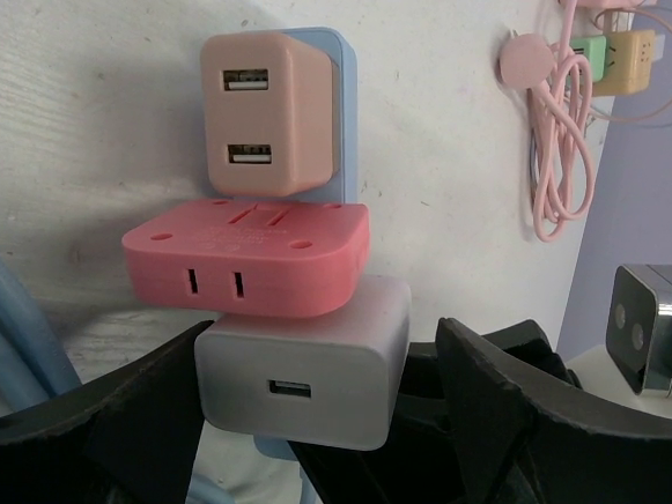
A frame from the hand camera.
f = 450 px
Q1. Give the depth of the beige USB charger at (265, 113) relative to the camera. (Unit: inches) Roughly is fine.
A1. 5

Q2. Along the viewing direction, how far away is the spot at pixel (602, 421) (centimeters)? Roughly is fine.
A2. 7

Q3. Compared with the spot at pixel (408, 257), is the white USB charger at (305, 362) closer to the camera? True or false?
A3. True.

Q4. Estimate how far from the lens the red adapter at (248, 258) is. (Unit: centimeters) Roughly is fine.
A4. 11

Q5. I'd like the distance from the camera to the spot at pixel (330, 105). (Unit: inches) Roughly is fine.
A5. 5

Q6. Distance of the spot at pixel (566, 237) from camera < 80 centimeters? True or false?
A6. True.

